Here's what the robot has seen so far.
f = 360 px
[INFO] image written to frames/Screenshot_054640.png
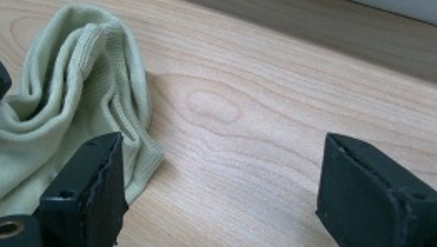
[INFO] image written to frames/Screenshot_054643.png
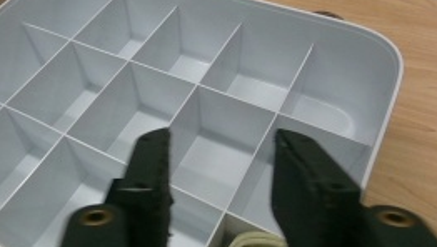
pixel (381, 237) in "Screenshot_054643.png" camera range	67 millimetres.
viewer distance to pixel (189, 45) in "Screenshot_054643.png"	345 millimetres.
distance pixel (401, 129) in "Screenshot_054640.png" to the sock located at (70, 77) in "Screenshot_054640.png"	117 millimetres.
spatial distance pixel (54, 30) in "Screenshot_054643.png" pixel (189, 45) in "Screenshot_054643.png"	132 millimetres.
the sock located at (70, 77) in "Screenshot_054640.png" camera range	107 millimetres.
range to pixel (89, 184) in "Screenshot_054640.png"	62 millimetres.
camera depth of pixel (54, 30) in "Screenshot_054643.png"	341 millimetres.
